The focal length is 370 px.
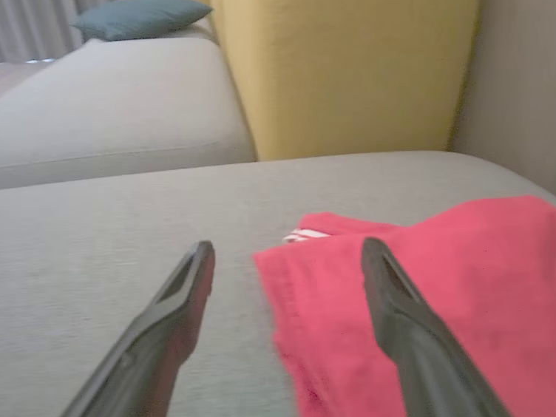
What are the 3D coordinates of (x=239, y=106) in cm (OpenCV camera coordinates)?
(-8.3, -22.3, 80.8)

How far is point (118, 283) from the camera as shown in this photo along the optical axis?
24.1 cm

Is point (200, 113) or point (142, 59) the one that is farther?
point (142, 59)

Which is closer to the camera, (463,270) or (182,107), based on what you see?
(463,270)

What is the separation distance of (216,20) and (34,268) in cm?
166.4

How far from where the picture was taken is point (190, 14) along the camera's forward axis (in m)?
1.575

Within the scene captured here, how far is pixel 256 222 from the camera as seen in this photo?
0.986 ft

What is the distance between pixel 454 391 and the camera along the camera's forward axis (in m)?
0.062

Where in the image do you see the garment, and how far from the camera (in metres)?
(511,304), 0.174 metres

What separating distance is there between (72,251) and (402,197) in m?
0.283

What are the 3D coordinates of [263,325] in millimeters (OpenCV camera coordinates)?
(-8, 69, 210)

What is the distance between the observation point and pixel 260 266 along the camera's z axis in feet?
0.657

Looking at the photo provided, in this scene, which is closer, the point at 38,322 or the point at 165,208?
the point at 38,322

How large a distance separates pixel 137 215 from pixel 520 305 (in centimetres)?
28.3

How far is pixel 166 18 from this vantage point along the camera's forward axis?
1.527m

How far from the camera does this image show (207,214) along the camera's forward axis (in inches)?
12.32

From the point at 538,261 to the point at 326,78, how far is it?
0.371m

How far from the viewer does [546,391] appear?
0.474ft
